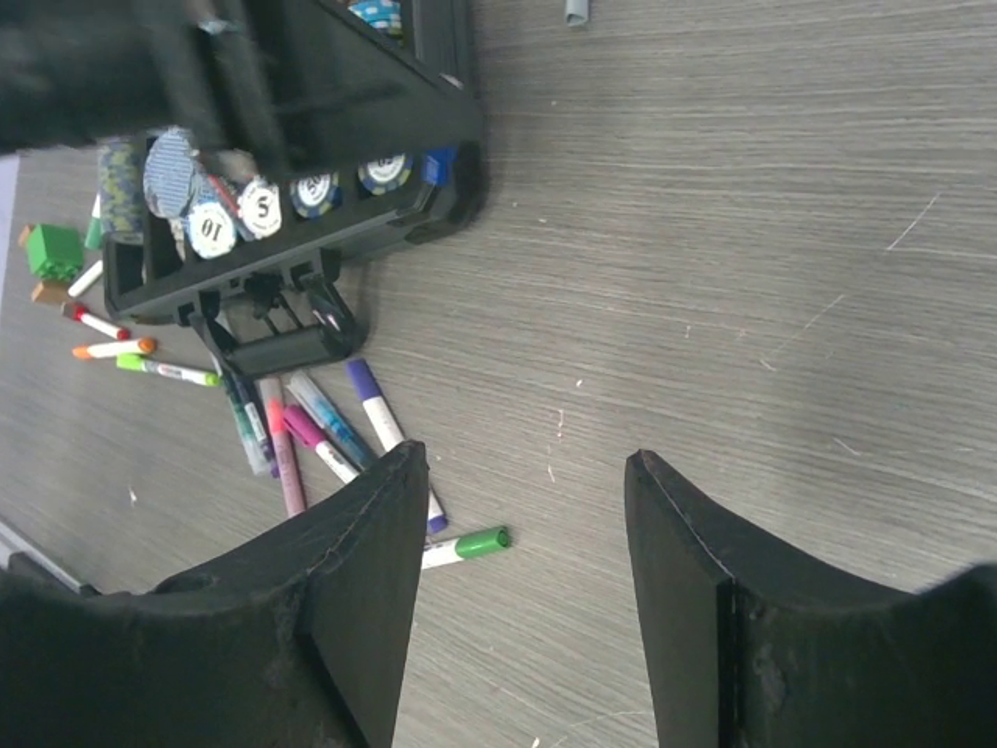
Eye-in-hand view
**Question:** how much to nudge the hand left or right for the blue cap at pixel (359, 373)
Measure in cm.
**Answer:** 10.9 to the left

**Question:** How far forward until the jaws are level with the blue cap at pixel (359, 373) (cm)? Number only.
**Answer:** 19.5

